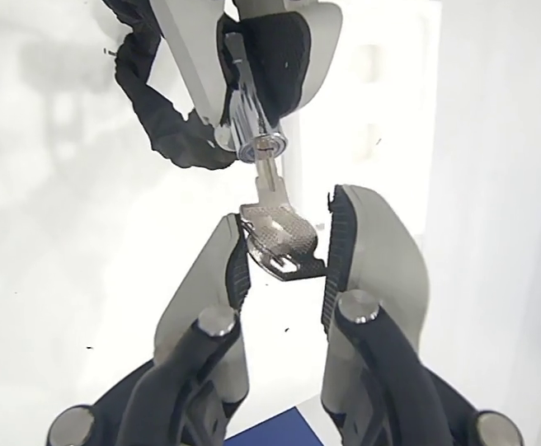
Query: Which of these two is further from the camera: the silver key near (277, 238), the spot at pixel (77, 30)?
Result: the spot at pixel (77, 30)
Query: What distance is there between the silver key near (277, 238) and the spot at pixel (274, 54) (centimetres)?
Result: 7.4 cm
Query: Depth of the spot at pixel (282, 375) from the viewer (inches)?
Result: 23.2 in
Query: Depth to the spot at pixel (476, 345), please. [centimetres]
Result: 195.8 cm
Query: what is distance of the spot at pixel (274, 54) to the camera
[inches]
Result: 5.9 in
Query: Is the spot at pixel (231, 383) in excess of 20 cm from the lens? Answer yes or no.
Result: no
